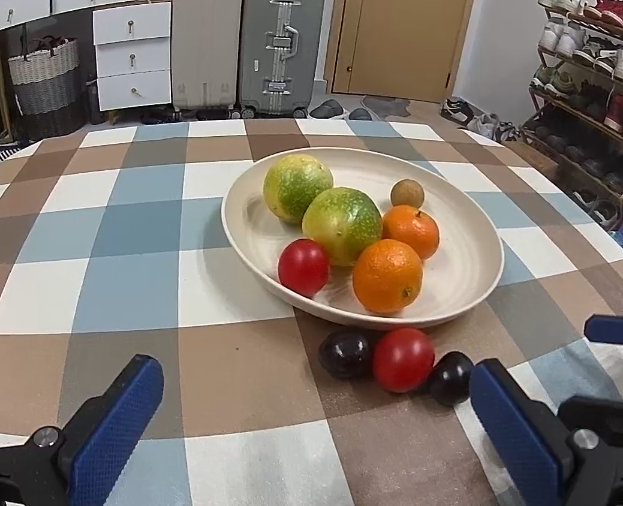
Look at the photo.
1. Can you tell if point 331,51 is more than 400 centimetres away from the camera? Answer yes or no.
no
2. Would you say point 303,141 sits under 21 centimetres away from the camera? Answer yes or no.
no
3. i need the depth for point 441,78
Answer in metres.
That's 2.90 metres.
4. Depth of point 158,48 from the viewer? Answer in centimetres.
I'd say 153 centimetres.
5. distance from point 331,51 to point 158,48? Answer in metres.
Approximately 1.44 metres.
